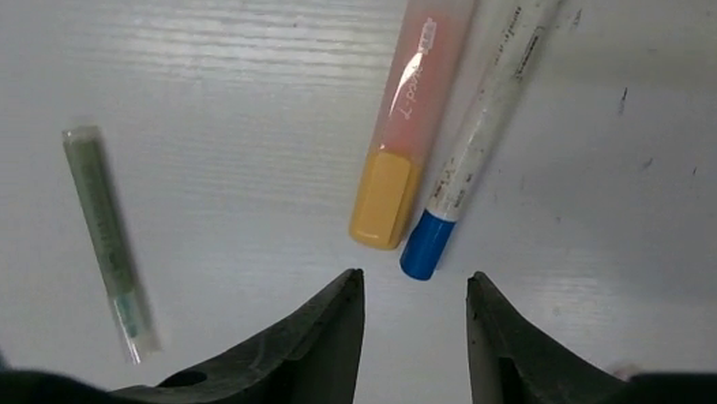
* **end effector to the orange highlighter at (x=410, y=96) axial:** 3.6 inches.
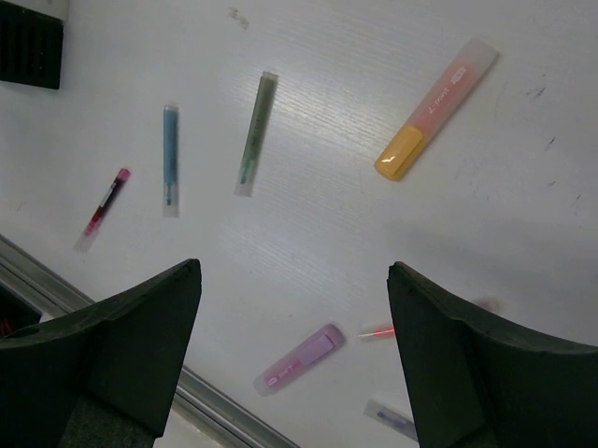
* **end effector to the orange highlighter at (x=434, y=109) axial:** 6.4 inches.
